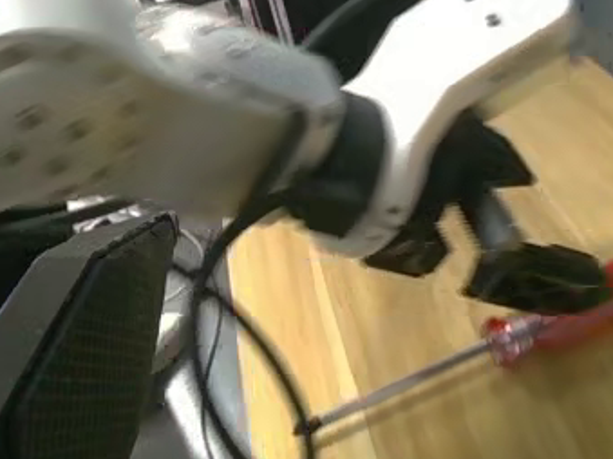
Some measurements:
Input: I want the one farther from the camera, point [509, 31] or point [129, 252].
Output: Between point [509, 31] and point [129, 252], the object deeper in the scene is point [509, 31].
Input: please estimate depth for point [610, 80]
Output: Point [610, 80] sits 48.1 centimetres from the camera.
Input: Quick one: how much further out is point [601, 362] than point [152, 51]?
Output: Point [601, 362] is more remote from the camera than point [152, 51] by 11.9 centimetres.
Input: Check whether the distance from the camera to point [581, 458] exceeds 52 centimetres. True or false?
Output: false
